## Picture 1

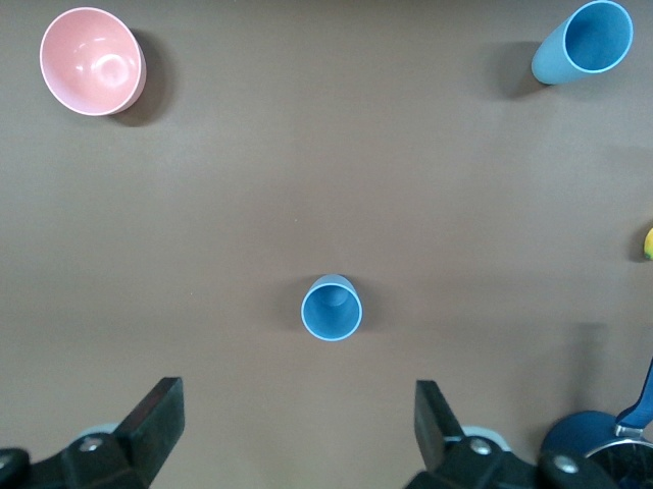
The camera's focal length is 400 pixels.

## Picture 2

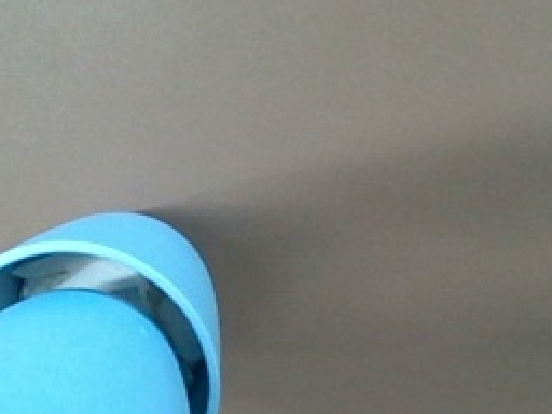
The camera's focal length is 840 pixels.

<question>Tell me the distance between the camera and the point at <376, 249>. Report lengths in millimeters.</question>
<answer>about 317 mm</answer>
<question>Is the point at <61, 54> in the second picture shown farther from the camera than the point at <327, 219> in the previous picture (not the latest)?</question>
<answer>no</answer>
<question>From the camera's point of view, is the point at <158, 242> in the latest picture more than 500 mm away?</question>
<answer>no</answer>
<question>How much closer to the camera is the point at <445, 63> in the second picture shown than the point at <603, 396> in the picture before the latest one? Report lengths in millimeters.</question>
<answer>322 mm</answer>
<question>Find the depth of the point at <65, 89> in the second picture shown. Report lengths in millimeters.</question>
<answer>about 305 mm</answer>
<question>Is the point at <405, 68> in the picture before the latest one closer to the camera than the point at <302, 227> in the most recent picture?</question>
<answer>no</answer>
